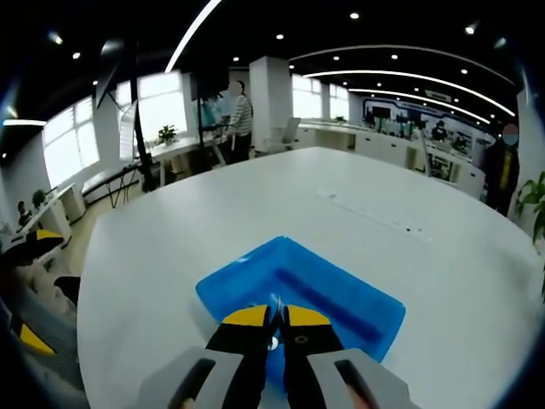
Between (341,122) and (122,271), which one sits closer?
(122,271)

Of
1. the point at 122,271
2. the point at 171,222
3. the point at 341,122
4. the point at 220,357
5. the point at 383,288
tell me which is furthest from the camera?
the point at 341,122

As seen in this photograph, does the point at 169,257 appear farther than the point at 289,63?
No

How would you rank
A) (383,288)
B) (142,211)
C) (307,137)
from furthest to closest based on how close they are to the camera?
(307,137) → (142,211) → (383,288)

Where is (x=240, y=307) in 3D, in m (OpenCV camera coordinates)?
(-0.037, 0.117, 0.184)

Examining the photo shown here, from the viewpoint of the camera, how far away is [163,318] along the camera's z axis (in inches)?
6.51

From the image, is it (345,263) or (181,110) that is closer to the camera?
(345,263)

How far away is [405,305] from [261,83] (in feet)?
14.166

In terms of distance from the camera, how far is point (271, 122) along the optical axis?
3798mm

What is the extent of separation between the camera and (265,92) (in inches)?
136.26

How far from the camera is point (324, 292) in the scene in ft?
0.609

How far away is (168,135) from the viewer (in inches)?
99.56

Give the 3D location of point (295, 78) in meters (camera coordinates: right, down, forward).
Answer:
(0.669, -3.727, 4.489)

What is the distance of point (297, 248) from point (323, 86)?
6.542m

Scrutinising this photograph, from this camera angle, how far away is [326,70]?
4078 millimetres

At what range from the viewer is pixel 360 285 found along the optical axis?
14.9 cm

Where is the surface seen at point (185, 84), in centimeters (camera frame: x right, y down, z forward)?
(-204.0, -285.8, 332.0)

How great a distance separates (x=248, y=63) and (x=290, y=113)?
1.754 metres

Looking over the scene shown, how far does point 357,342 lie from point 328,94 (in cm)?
652.1

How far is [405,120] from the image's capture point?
356.3 cm

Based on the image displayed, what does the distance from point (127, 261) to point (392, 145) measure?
2.622 m

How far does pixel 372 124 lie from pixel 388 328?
599.5cm

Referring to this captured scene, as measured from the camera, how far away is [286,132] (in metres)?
2.244
